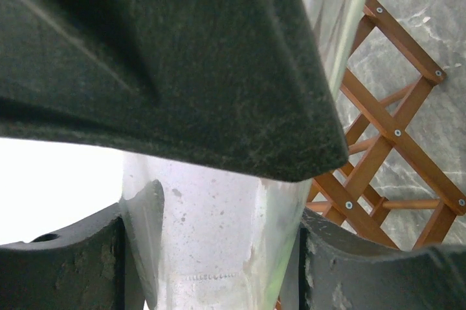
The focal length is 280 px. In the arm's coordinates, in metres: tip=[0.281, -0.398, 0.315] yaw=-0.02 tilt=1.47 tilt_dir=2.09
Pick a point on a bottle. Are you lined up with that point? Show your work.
Bottle: at (213, 232)
Where the gripper would land if lowered straight down: right of the picture
Offset right in the picture ≈ 0.062 m, ignoring height (the point only appears left of the landing spot because of the viewpoint)
Offset up in the picture ≈ -0.015 m
Picture right, in the arm's axes = (cos(yaw), sin(yaw)) = (cos(-0.02), sin(-0.02)) = (1.000, -0.020)
Picture up, in the arm's axes = (-sin(yaw), cos(yaw)) = (0.020, 1.000)
Move = offset right × picture right + offset up × picture up = 0.062 × (1.000, -0.020) + (-0.015) × (0.020, 1.000) = (0.062, -0.016) m
Goal = tip + move = (0.281, -0.398) + (0.062, -0.016) = (0.343, -0.414) m
Distance to move = √(0.062² + (-0.016)²) = 0.064 m
Lined up (within 0.02 m)? 0.064 ≥ 0.02, so no
